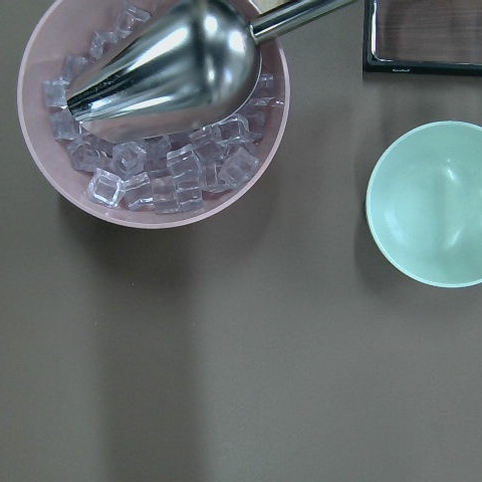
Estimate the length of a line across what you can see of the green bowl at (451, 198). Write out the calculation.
Real size ≈ 13.5 cm
Edge pixels: (449, 122), (449, 286)
Apparent size = 286 − 122 = 164 px
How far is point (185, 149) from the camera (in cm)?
37.4
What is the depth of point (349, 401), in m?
0.422
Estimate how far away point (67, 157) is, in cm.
37.2
